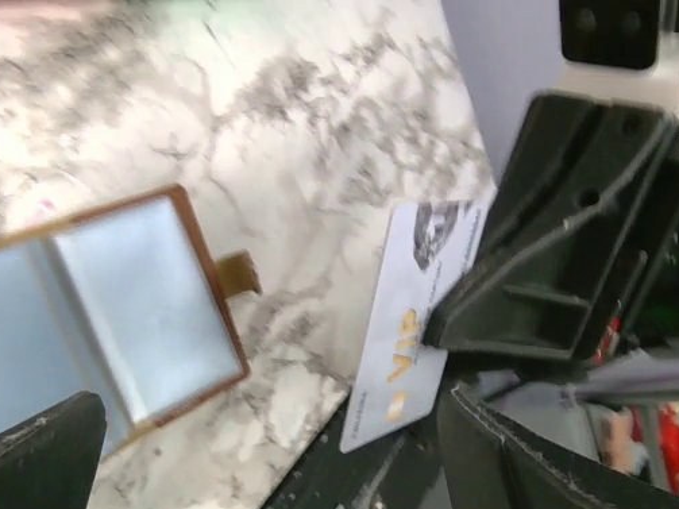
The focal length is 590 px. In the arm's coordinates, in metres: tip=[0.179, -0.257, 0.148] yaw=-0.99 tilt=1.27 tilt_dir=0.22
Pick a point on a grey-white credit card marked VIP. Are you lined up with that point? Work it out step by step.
Grey-white credit card marked VIP: pixel (432, 228)
Where the gripper would land, going straight down: (25, 428)
Error right in the picture ≈ 0.045 m
Error up in the picture ≈ 0.056 m
Picture right, in the arm's axes = (cos(yaw), sin(yaw)) = (cos(-0.99), sin(-0.99)) = (0.549, -0.836)
Picture up, in the arm's axes = (-sin(yaw), cos(yaw)) = (0.836, 0.549)
Move = error right * picture right + error up * picture up = 0.045 * (0.549, -0.836) + 0.056 * (0.836, 0.549) = (0.072, -0.007) m
New position = tip + move = (0.179, -0.257) + (0.072, -0.007) = (0.251, -0.264) m
Length of the move = sqrt(0.072^2 + (-0.007)^2) = 0.072 m
Lined up (within 0.02 m)? 0.072 >= 0.02, so no
